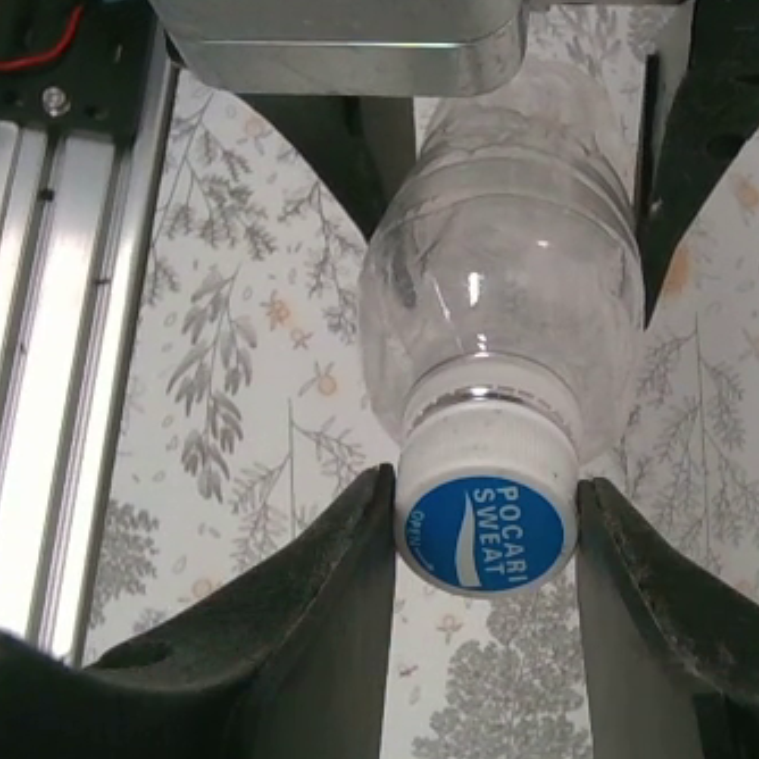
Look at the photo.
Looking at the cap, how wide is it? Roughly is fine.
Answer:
3 centimeters.
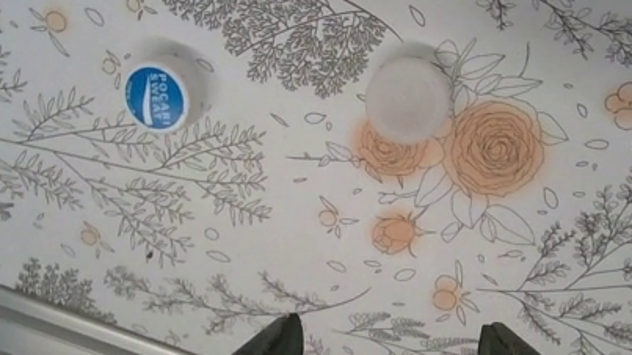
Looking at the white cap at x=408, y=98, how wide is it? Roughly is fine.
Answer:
3 centimeters.
